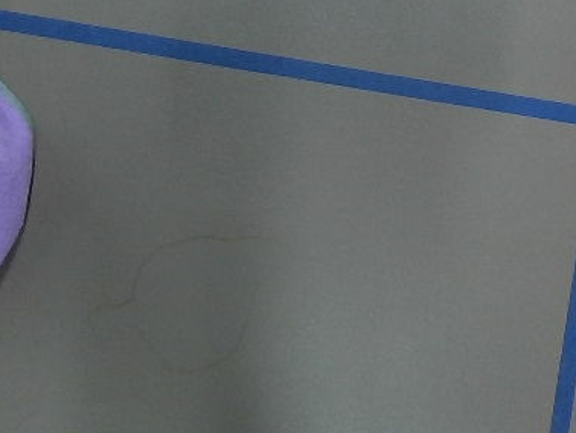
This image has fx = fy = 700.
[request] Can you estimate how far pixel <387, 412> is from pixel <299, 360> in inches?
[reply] Somewhere around 2.1 inches.
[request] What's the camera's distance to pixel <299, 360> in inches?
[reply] About 14.5 inches from the camera.
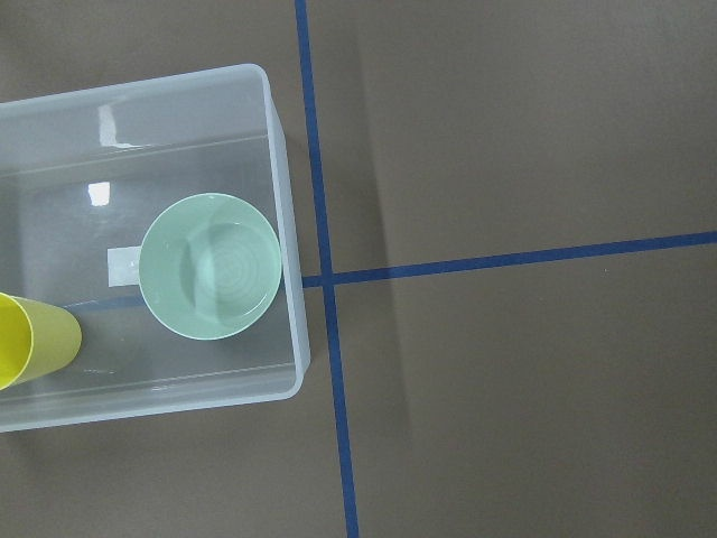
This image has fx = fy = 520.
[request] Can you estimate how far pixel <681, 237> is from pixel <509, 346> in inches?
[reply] Somewhere around 7.0 inches.
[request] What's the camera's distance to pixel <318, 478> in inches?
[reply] About 17.7 inches from the camera.
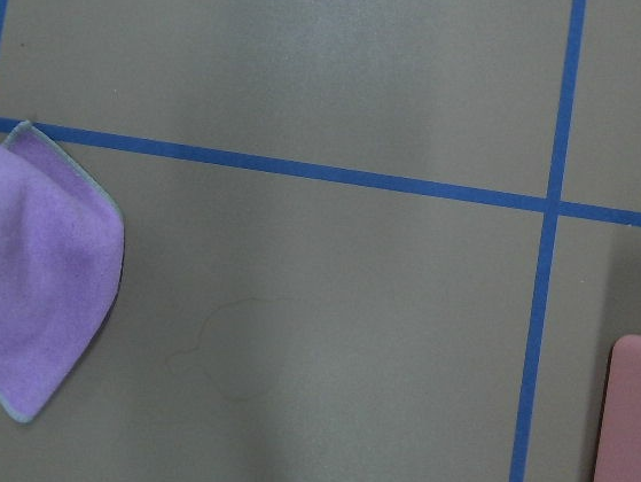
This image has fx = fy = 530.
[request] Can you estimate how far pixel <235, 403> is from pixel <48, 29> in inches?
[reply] Somewhere around 11.3 inches.
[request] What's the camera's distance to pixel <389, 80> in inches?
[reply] About 14.5 inches from the camera.
